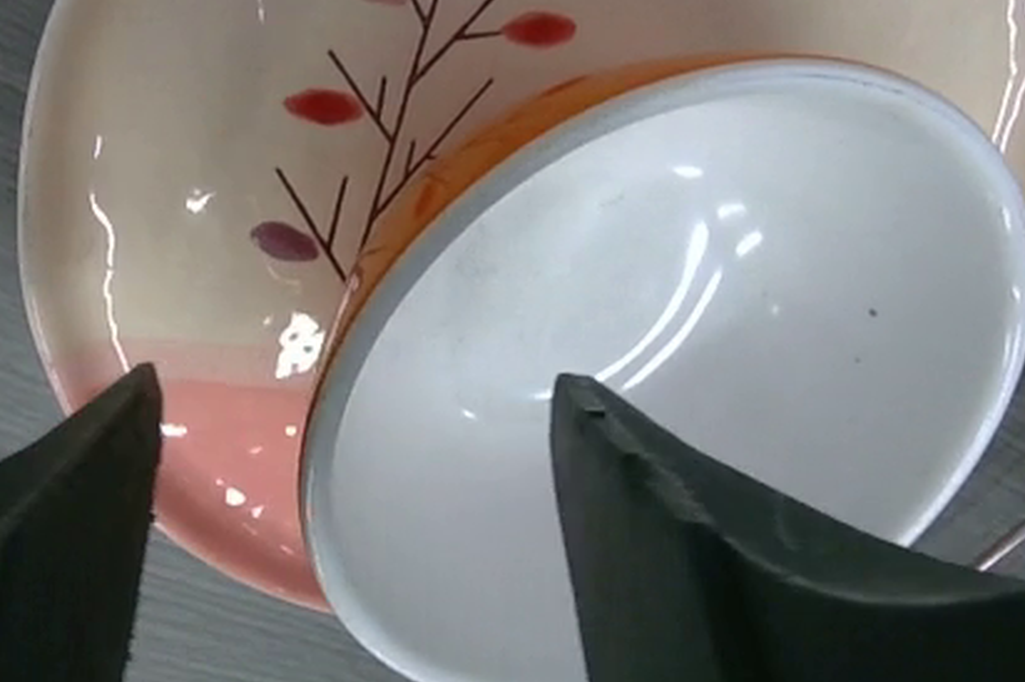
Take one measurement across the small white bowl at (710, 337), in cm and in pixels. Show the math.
Actual size ≈ 11.2 cm
Opposite edges: (313, 548), (1018, 196)
Size in the image = √((1018 − 313)² + (548 − 196)²) = 788 px
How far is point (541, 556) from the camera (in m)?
0.180
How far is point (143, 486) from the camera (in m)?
0.133
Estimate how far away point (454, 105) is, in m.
0.173
